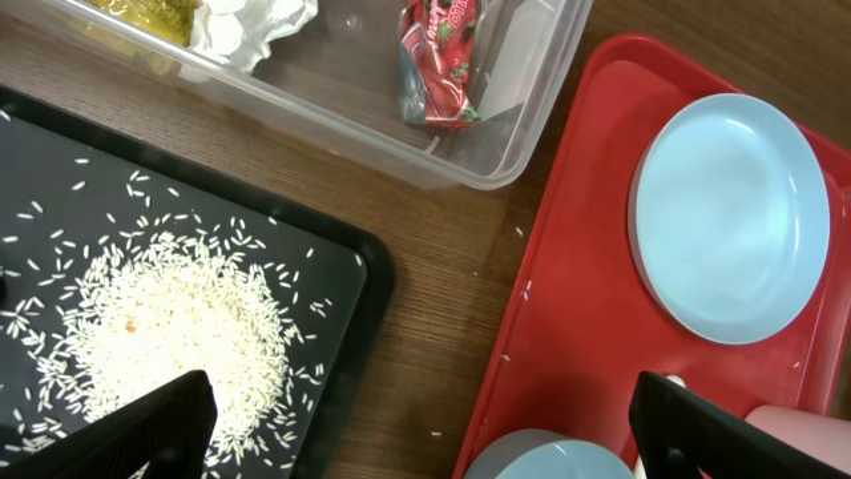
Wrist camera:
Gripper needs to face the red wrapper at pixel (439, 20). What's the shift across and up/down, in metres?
0.008 to the right / 0.077 up
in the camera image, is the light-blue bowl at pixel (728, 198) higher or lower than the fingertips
higher
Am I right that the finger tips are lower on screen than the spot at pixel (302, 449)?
no
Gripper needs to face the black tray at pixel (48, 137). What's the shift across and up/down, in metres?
0.194 to the left / 0.023 up
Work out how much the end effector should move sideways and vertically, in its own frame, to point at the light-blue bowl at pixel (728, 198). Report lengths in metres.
0.238 to the right / 0.046 down
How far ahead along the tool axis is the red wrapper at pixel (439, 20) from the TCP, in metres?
0.208
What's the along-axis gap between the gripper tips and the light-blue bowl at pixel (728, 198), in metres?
0.247
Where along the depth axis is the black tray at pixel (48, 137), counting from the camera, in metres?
0.219
